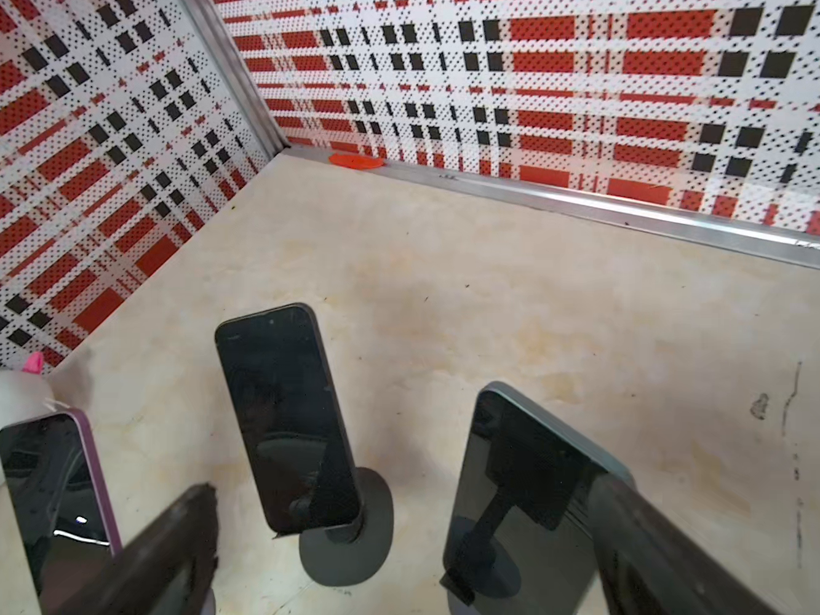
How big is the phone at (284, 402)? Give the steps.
Actual size ≈ 14.7 cm
Edge pixels: (260, 312), (319, 527)
Size in pixels = sqrt((319 - 260)^2 + (527 - 312)^2) = 223 px
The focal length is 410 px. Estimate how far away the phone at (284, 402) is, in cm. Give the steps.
Depth = focal length * actual size / size in pixels = 410 * 14.7 / 223 = 27.0 cm
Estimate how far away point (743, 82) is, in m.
0.368
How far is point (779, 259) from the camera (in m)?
0.390
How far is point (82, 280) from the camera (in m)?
0.630
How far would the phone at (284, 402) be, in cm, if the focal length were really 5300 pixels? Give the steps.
Depth = focal length * actual size / size in pixels = 5300 * 14.7 / 223 = 349.4 cm
